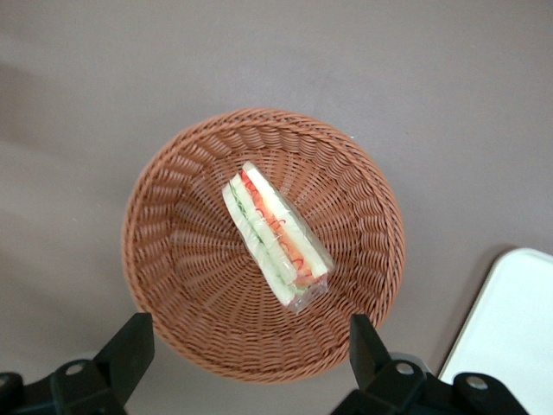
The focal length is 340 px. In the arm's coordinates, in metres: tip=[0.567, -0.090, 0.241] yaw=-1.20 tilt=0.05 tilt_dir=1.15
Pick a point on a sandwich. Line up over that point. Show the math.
Sandwich: at (274, 233)
Going straight down, the gripper lands at: (269, 255)
Error right in the image ≈ 0.003 m
Error up in the image ≈ 0.017 m
Image right, in the arm's axes = (cos(yaw), sin(yaw)) = (cos(-1.20), sin(-1.20)) = (0.362, -0.932)
Image up, in the arm's axes = (-sin(yaw), cos(yaw)) = (0.932, 0.362)
Move = error right × image right + error up × image up = 0.003 × (0.362, -0.932) + 0.017 × (0.932, 0.362) = (0.017, 0.003) m
Target = tip + move = (0.567, -0.090) + (0.017, 0.003) = (0.584, -0.087) m
Length of the move = √(0.017² + 0.003²) = 0.017 m
Lined up to begin with (within 0.02 m)? 0.017 < 0.02, so yes
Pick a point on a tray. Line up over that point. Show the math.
Tray: at (511, 338)
Going straight down, the gripper lands at: (269, 255)
Error right in the image ≈ 0.283 m
Error up in the image ≈ -0.133 m
Image right, in the arm's axes = (cos(yaw), sin(yaw)) = (cos(-1.20), sin(-1.20)) = (0.362, -0.932)
Image up, in the arm's axes = (-sin(yaw), cos(yaw)) = (0.932, 0.362)
Move = error right × image right + error up × image up = 0.283 × (0.362, -0.932) + (-0.133) × (0.932, 0.362) = (-0.022, -0.312) m
Target = tip + move = (0.567, -0.090) + (-0.022, -0.312) = (0.545, -0.402) m
Length of the move = √((-0.022)² + (-0.312)²) = 0.313 m
Lined up to begin with (within 0.02 m)? 0.313 ≥ 0.02, so no
